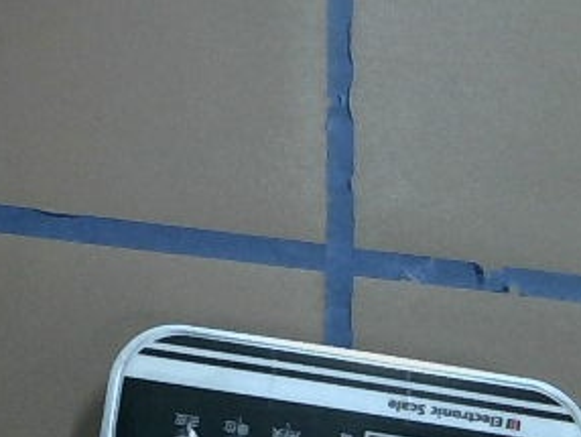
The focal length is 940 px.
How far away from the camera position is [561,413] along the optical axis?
11.76 inches

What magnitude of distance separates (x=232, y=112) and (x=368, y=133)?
4.9 cm

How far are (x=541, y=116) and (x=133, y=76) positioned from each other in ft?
0.50

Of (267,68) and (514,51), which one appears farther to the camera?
(514,51)

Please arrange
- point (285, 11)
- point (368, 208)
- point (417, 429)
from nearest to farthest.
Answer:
point (417, 429)
point (368, 208)
point (285, 11)

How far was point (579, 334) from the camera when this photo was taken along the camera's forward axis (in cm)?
33.5

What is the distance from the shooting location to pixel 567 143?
0.36 m

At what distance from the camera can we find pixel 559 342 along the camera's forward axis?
1.091 ft

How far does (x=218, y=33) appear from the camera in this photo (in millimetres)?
345

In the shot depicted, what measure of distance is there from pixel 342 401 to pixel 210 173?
9.1 centimetres

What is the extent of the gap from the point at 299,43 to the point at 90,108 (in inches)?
3.22

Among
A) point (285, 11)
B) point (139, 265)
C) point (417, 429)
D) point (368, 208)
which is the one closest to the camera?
point (417, 429)

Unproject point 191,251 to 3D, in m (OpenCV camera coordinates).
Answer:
(-0.033, 0.011, 0.311)

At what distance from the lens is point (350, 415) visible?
0.28 metres

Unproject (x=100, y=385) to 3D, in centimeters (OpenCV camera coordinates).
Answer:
(-5.9, 5.2, 28.8)

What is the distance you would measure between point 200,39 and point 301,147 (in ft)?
0.18

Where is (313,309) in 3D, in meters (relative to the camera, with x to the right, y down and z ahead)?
(0.008, 0.030, 0.315)

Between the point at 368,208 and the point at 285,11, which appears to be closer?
the point at 368,208

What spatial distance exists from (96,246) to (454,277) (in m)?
0.12

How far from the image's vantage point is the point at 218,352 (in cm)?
27.9

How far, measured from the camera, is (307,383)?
28.2 centimetres

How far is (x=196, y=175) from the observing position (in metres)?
0.32

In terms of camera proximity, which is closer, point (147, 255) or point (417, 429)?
point (417, 429)
